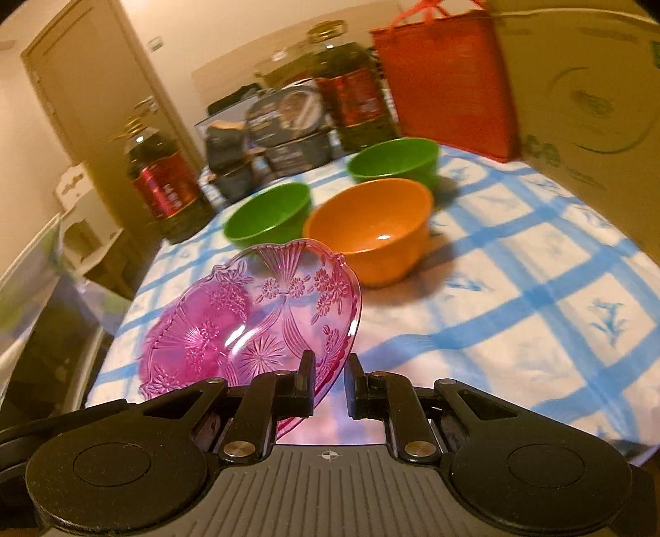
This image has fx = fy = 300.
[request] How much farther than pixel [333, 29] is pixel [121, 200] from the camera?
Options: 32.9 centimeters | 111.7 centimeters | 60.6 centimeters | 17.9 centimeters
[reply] 111.7 centimeters
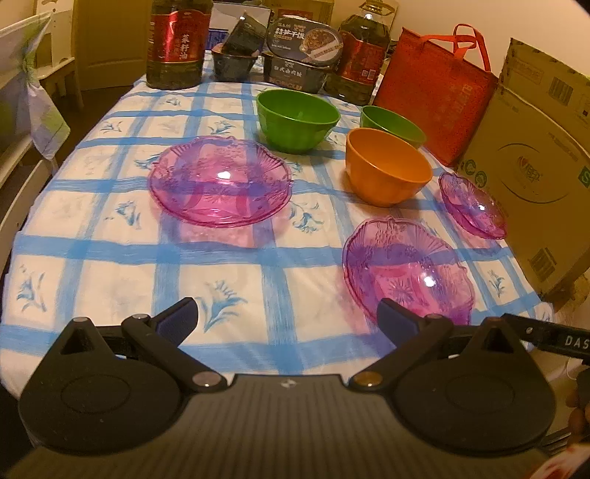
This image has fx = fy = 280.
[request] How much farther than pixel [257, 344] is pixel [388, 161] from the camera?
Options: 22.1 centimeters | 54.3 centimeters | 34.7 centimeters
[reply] 22.1 centimeters
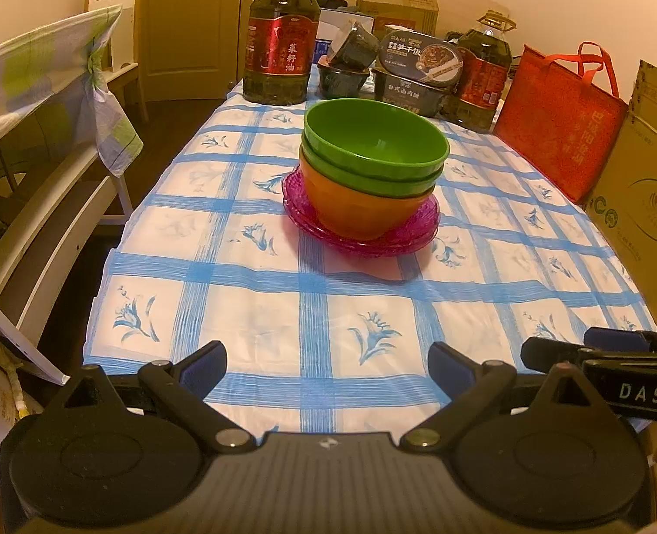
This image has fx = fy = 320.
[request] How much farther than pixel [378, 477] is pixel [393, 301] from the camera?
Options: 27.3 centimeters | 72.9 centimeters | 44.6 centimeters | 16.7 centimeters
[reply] 27.3 centimeters
